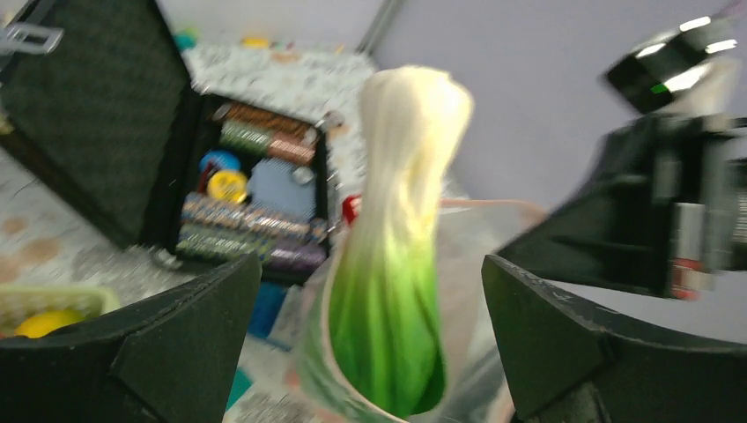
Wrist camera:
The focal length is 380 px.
> Is there more horizontal room between the light green basket located at 26,301 and the left edge of the photo than between it and the right edge?
No
> Suppose a robot must pull the black case located at 113,136, not push it, so it lines up with the image centre. Which side of the black case located at 113,136 should the gripper hold, right or left?
Right
